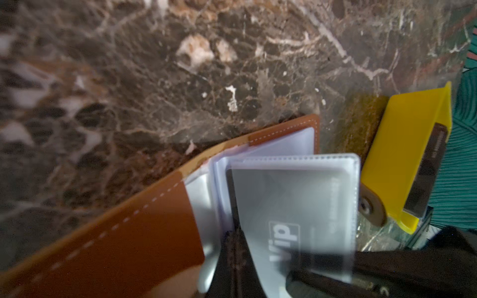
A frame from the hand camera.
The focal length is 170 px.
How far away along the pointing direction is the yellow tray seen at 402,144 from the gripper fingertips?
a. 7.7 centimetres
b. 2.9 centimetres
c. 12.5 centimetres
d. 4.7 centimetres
a
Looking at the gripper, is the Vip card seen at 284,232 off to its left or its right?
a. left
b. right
b
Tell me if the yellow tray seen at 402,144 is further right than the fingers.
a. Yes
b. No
a
